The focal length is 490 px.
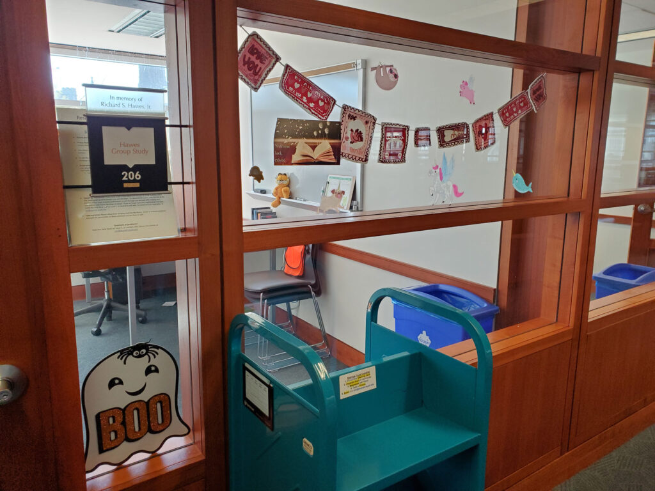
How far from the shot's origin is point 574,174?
6.66 ft

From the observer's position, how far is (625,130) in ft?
8.44

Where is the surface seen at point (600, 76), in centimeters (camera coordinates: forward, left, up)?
(194, -107, 66)

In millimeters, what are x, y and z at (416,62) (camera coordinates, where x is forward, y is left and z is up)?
(1941, -349, 722)

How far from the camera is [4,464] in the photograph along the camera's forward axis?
0.97 meters

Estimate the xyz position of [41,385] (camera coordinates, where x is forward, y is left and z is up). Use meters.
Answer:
(0.98, 0.57, -0.28)

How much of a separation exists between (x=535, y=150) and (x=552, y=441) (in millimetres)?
1257

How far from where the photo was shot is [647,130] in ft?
8.87

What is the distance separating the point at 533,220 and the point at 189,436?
66.2 inches

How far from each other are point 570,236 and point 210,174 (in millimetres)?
1600

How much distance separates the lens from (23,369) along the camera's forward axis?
0.96 m

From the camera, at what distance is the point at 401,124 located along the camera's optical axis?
1.62 metres

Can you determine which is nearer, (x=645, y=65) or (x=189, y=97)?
(x=189, y=97)

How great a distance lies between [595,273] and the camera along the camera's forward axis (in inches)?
104

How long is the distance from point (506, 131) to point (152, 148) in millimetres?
1570

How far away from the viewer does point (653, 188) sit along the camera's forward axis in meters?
2.64

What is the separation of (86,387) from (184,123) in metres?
0.61

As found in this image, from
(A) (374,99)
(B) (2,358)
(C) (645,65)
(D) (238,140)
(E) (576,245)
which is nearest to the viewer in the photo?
(B) (2,358)

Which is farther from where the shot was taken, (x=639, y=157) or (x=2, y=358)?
(x=639, y=157)

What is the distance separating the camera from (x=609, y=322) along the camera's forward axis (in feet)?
7.38

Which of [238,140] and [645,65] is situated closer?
[238,140]

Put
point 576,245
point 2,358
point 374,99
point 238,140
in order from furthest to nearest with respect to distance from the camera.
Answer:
1. point 576,245
2. point 374,99
3. point 238,140
4. point 2,358

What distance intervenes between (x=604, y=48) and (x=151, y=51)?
1728 mm
